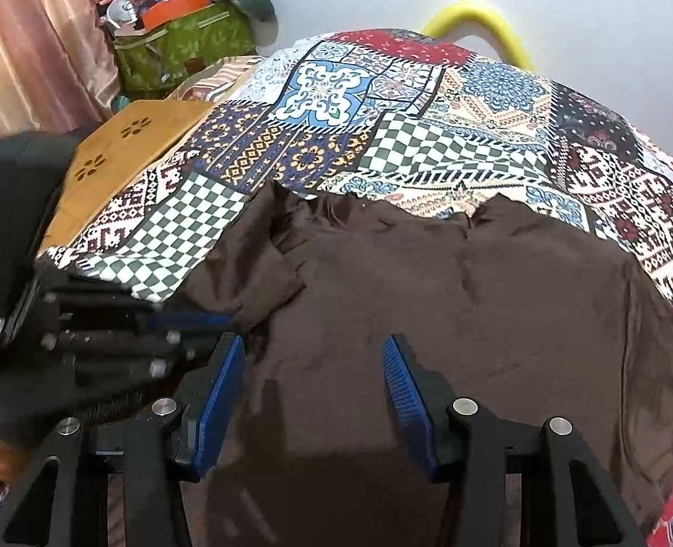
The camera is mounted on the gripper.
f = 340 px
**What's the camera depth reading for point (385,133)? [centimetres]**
35.3cm

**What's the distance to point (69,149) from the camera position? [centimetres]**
6.5cm

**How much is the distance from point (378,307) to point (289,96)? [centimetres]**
39.5cm

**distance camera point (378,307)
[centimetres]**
18.6cm

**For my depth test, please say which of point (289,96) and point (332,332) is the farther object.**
point (289,96)

